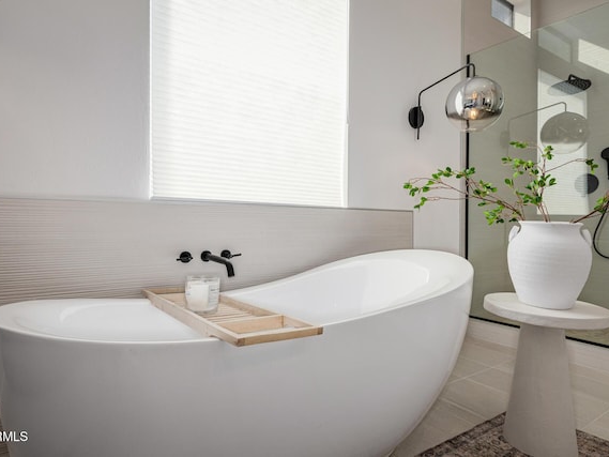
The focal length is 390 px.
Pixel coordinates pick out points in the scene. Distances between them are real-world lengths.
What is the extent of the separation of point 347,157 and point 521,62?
1.55 meters

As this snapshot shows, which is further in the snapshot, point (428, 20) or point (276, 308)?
point (428, 20)

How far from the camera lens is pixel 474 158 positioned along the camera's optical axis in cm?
289

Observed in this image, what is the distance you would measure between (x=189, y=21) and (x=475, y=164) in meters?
2.16

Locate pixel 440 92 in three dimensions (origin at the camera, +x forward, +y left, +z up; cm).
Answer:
(276, -95, 96)

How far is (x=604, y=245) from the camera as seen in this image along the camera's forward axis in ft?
7.60

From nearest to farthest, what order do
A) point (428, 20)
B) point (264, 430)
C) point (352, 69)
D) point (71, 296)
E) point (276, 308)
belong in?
point (264, 430) < point (71, 296) < point (276, 308) < point (352, 69) < point (428, 20)

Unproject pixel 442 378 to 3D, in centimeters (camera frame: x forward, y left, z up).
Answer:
(123, -43, -47)

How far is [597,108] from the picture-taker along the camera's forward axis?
7.83 ft

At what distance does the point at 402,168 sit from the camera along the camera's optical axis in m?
2.52

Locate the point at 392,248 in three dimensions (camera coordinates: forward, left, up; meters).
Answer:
(2.47, -0.55, -0.13)

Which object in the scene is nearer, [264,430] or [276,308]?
[264,430]

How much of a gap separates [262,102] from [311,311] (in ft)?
3.49

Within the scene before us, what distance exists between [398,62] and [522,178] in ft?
4.21

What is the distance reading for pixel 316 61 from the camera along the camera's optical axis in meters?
2.14

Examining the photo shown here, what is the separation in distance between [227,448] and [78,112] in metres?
1.30

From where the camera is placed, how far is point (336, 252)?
2207mm

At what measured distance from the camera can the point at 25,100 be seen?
1.36 metres

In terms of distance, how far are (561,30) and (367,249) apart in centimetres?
191

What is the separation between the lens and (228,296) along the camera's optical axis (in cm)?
156

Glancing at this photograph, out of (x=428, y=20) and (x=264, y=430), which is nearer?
(x=264, y=430)

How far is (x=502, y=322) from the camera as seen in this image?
267 cm

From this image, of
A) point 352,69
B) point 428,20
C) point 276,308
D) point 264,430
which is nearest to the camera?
point 264,430
